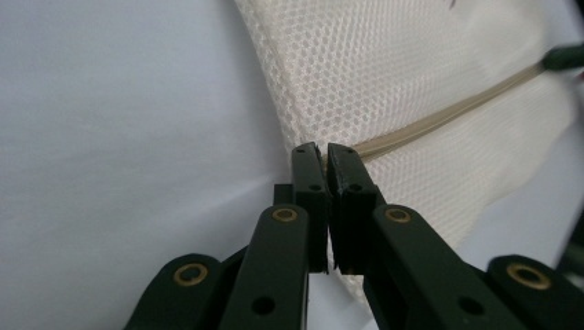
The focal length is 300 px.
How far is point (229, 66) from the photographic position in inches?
5.62

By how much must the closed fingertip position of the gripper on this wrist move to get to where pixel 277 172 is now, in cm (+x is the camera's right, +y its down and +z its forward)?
(-1.7, 0.2, 2.9)

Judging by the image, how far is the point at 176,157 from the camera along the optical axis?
125mm

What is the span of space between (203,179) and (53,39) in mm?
76

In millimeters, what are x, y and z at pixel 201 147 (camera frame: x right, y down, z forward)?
(-39, -8, 131)

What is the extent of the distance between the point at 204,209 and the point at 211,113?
43mm

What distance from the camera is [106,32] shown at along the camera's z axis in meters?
0.120

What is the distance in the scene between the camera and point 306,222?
0.235 feet

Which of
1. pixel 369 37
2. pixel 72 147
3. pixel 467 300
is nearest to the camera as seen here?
pixel 467 300

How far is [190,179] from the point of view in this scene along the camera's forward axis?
12.6 centimetres

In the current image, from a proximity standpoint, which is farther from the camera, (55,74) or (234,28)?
(234,28)

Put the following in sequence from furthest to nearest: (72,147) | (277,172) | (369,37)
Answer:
(369,37) → (277,172) → (72,147)

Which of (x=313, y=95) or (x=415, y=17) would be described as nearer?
(x=313, y=95)

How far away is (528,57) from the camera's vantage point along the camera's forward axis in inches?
12.00

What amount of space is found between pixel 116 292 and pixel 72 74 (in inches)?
3.25

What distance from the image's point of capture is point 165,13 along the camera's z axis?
0.435 ft

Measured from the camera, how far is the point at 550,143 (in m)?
0.300

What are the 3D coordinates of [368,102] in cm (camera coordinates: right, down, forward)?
(4.4, -3.7, 17.3)

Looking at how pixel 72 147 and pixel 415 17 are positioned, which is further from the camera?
pixel 415 17

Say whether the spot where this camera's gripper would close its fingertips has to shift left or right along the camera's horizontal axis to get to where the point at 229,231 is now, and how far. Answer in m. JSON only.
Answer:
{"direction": "left", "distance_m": 0.037}

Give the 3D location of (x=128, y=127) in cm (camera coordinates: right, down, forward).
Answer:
(-6.5, -1.5, 11.8)

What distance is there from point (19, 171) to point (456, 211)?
230 millimetres

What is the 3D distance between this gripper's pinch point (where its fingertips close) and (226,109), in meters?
0.056

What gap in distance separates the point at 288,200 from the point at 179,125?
0.066m

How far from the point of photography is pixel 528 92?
29.2 cm

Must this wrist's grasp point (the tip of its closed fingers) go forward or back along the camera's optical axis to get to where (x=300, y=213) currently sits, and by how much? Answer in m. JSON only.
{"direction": "back", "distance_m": 0.037}

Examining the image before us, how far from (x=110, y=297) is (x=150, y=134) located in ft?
0.206
